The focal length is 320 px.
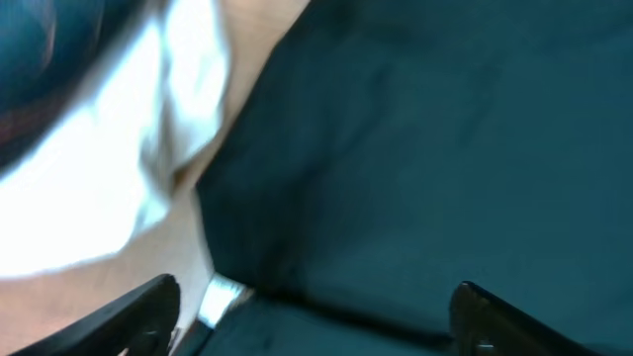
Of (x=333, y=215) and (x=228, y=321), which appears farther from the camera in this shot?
(x=228, y=321)

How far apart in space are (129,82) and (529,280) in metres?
0.277

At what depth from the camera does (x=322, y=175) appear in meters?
0.212

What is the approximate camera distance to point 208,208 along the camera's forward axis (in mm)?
217

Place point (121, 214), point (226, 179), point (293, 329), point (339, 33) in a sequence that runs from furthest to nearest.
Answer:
point (293, 329), point (226, 179), point (339, 33), point (121, 214)

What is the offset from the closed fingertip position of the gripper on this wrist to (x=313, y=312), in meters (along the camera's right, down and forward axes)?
(-0.002, 0.064, 0.139)

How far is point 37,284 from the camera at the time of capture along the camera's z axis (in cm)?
23.0

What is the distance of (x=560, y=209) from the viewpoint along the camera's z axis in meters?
0.214

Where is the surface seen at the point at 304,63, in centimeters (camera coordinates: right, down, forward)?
(-0.8, -7.0, 19.5)

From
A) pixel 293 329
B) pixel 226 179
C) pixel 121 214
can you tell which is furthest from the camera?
pixel 293 329

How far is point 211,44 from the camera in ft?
0.565

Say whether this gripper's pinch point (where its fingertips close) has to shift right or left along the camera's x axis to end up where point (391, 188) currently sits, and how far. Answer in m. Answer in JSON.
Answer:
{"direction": "right", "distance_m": 0.050}

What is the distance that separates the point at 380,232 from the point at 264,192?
0.273 ft

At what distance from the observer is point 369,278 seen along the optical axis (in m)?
0.227

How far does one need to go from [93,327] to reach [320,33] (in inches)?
7.05

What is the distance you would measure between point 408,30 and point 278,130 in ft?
0.324

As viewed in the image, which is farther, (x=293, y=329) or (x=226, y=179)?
(x=293, y=329)

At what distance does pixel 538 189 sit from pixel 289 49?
0.185m

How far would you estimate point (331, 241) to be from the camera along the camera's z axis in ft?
0.728

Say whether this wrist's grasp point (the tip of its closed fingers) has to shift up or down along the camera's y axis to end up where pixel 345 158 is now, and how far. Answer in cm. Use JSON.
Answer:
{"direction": "up", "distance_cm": 4.7}

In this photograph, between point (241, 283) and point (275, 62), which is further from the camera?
point (241, 283)

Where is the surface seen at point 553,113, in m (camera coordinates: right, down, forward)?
(0.149, -0.042, 0.202)

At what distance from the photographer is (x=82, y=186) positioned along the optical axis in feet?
0.507

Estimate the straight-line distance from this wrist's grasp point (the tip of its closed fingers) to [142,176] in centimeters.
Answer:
11.6

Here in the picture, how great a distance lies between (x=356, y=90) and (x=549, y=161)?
135mm

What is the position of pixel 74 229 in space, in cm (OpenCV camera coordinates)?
(-12.3, 2.6, 16.1)

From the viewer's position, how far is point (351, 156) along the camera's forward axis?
209 mm
